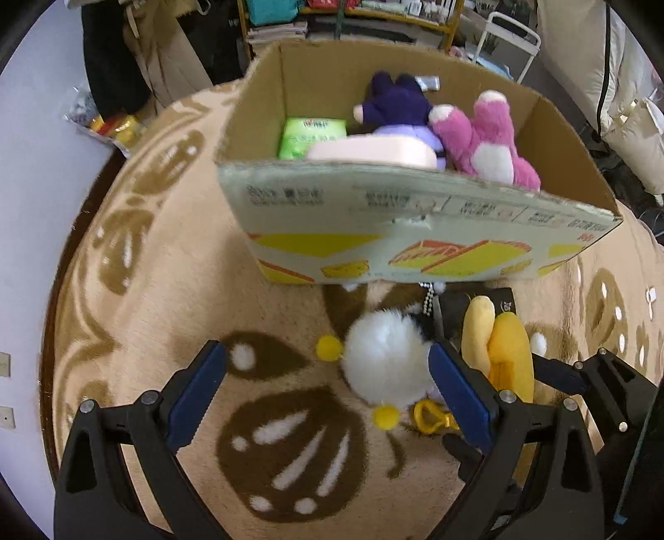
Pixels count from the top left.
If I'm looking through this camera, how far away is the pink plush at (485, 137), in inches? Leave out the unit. 5.4
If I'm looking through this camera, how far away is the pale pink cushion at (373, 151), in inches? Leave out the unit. 4.5
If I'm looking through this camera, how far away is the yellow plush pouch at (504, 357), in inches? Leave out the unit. 3.9
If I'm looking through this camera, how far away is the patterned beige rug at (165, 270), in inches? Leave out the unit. 7.0
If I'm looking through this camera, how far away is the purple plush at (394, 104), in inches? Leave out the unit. 5.8
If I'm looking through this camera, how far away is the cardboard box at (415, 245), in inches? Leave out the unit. 4.7
